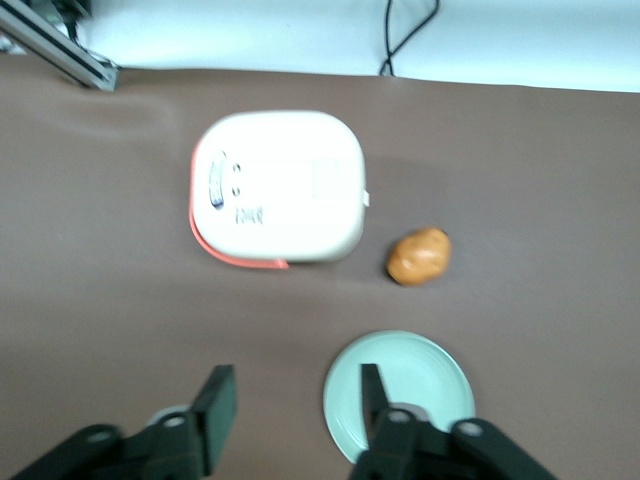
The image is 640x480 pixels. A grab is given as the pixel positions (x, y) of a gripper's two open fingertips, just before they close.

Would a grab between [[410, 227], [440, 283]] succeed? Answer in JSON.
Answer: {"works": true}

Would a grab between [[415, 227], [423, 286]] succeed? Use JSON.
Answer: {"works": true}

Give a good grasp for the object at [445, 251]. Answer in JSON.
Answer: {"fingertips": [[404, 231], [434, 286]]}

